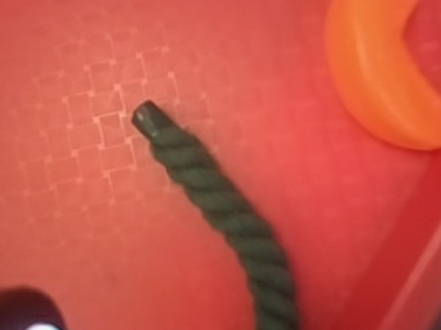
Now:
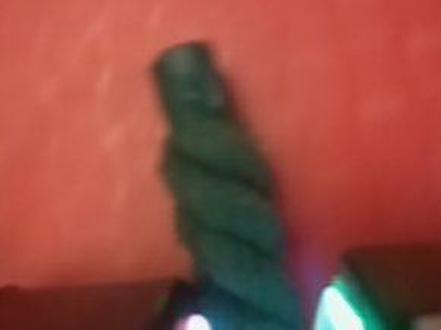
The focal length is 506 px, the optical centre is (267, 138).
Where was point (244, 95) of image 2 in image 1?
[184, 117]
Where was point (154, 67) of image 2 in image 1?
[141, 107]
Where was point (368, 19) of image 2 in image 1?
[241, 75]
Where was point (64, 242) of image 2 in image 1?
[104, 193]
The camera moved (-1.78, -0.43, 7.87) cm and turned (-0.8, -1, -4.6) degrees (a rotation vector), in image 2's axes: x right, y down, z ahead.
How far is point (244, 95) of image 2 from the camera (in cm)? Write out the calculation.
In image 1: (184, 117)
Lens distortion: small
With the camera's turn undone = (184, 117) rotated by (0.8, 1, 4.6) degrees = (195, 104)
Parallax in x = 195 - 244 = -49 px
Pixels from centre = 195 - 267 = -72 px
Depth = (focal length * move right - pixels from centre * move ahead) / parallax = (506 * (-1.78) - (-72) * 7.87) / (-49) = (-900.68 - (-566.64)) / (-49) = -334.04 / (-49) = 6.8 cm
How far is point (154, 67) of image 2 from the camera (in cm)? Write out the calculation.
In image 1: (141, 107)
Lens distortion: small
With the camera's turn undone = (141, 107) rotated by (0.8, 1, 4.6) degrees = (153, 90)
Parallax in y = 90 - 67 = 23 px
Pixels from centre = 90 - 138 = -48 px
Depth = (focal length * move down - pixels from centre * move ahead) / parallax = (506 * (-0.43) - (-48) * 7.87) / 23 = (-217.58 - (-377.76)) / 23 = 160.18 / 23 = 7.0 cm
